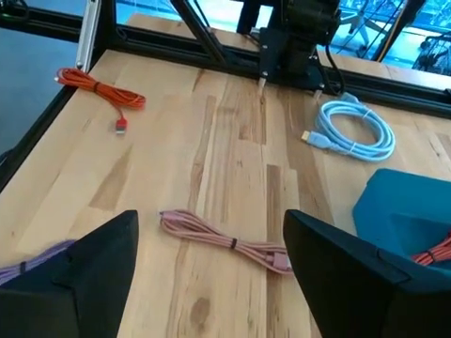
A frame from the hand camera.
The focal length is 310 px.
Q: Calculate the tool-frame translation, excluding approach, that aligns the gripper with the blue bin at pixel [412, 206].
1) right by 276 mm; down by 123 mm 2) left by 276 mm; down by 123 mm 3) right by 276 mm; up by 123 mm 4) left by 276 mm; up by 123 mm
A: 1
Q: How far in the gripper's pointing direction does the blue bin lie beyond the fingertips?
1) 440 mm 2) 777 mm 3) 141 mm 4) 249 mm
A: 4
